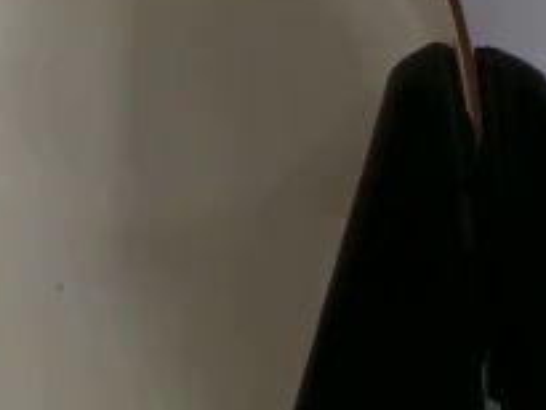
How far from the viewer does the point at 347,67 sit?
16.0cm

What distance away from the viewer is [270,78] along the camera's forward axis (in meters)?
0.168

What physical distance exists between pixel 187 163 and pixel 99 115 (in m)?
0.022

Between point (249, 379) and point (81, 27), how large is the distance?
3.08 inches

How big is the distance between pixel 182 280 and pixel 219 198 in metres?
0.018

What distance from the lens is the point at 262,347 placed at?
17.0 centimetres

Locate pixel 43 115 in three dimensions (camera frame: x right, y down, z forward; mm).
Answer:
(-47, -19, 187)

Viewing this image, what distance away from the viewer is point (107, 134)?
0.602ft

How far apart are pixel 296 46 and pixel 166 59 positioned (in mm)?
28

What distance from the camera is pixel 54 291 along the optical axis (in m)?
0.187

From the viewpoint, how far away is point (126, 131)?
182mm

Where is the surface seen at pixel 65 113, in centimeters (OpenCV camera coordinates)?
(-4.2, -2.0, 18.6)

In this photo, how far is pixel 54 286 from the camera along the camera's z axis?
0.187 m

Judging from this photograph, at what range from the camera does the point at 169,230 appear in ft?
0.591

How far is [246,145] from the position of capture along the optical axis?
0.565ft

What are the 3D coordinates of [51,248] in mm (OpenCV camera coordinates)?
(-44, 8, 188)

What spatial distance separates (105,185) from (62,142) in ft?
0.042
